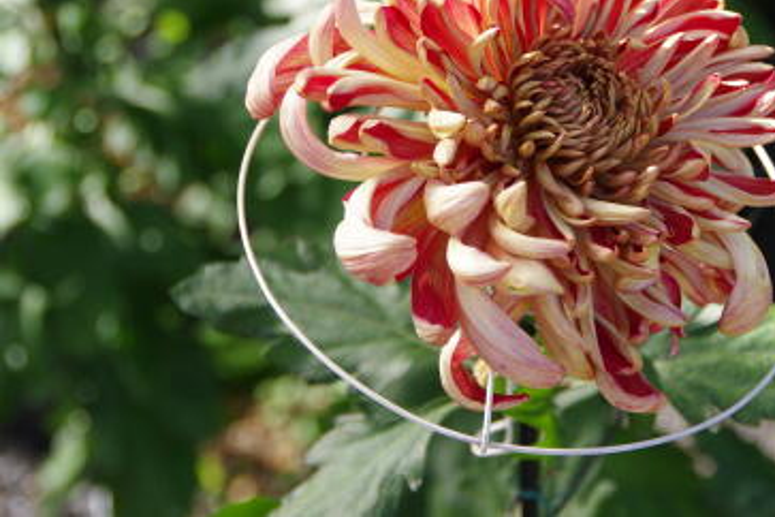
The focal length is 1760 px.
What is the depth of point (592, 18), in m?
0.46
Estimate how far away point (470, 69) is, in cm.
45.1
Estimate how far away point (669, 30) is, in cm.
47.1
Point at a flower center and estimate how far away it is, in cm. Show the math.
Pixel: (579, 120)
Edge pixels: (511, 71), (656, 174)
Size in the image = sqrt((656 - 511)^2 + (174 - 71)^2) = 178 px
Real size: about 4.6 cm
Distance from the camera = focal length * real size / size in the image = 1760 * 4.6 / 178 = 45.5 cm
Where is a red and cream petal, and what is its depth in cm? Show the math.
Pixel: (323, 150)
Edge pixels: (280, 118), (376, 176)
Size in the image = sqrt((376 - 280)^2 + (176 - 118)^2) = 112 px
Real size: about 2.9 cm
Distance from the camera = focal length * real size / size in the image = 1760 * 2.9 / 112 = 45.6 cm
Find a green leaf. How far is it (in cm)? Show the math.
Pixel: (321, 317)
Edge pixels: (184, 280), (436, 357)
Size in the image = sqrt((436 - 184)^2 + (357 - 280)^2) = 264 px
Real size: about 8.5 cm
Distance from the camera = focal length * real size / size in the image = 1760 * 8.5 / 264 = 56.7 cm
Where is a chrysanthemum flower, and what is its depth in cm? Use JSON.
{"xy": [539, 137], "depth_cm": 44.8}
